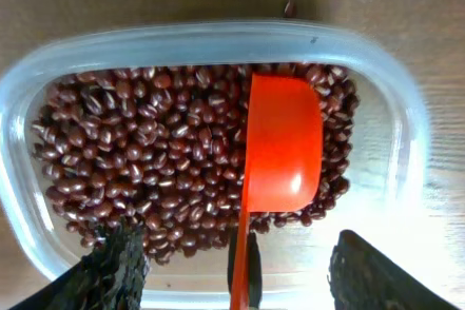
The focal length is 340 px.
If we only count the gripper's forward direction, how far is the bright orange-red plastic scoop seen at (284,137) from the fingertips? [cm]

Measured along the approach axis, the fingertips are short of the bright orange-red plastic scoop seen at (284,137) by 4.1 centimeters.

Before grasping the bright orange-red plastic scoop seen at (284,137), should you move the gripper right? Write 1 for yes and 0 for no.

1

